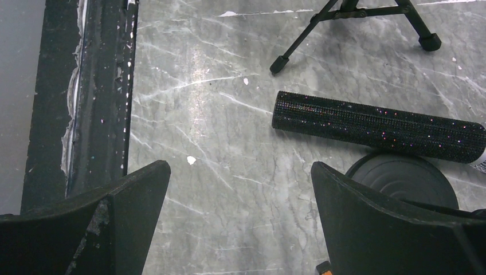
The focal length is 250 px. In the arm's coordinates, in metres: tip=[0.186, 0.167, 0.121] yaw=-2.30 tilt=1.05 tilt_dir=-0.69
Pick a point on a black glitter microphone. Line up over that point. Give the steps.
Black glitter microphone: pixel (409, 133)
Spot straight below the gripper: (251, 173)
Error right in the image ~ 0.146 m
Error up in the image ~ 0.033 m
Image right, in the arm's axes = (cos(yaw), sin(yaw)) = (cos(-2.30), sin(-2.30)) = (-0.666, -0.746)
Image up, in the arm's axes = (-sin(yaw), cos(yaw)) = (0.746, -0.666)
Move = error right * image right + error up * image up = 0.146 * (-0.666, -0.746) + 0.033 * (0.746, -0.666) = (-0.073, -0.131) m
New position = tip + move = (0.186, 0.167) + (-0.073, -0.131) = (0.113, 0.036) m
Distance to move = sqrt((-0.073)**2 + (-0.131)**2) = 0.150 m
Lined up before the move (within 0.02 m)? 0.150 >= 0.02, so no
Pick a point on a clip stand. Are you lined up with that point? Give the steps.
Clip stand: pixel (348, 11)
Spot straight below the gripper: (251, 173)
Error right in the image ~ 0.106 m
Error up in the image ~ 0.166 m
Image right, in the arm's axes = (cos(yaw), sin(yaw)) = (cos(-2.30), sin(-2.30)) = (-0.666, -0.746)
Image up, in the arm's axes = (-sin(yaw), cos(yaw)) = (0.746, -0.666)
Move = error right * image right + error up * image up = 0.106 * (-0.666, -0.746) + 0.166 * (0.746, -0.666) = (0.053, -0.190) m
New position = tip + move = (0.186, 0.167) + (0.053, -0.190) = (0.239, -0.023) m
Distance to move = sqrt(0.053**2 + (-0.190)**2) = 0.197 m
Lined up (within 0.02 m)? 0.197 >= 0.02, so no
